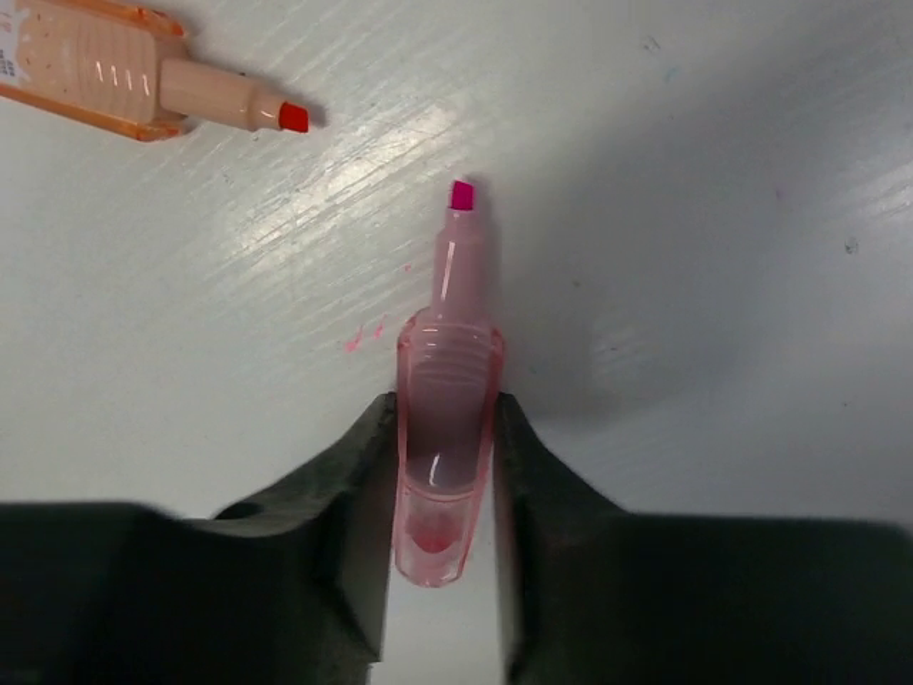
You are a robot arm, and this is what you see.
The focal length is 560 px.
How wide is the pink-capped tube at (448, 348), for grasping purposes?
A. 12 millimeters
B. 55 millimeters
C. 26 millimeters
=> C. 26 millimeters
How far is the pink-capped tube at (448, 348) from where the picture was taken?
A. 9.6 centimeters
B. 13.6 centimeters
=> B. 13.6 centimeters
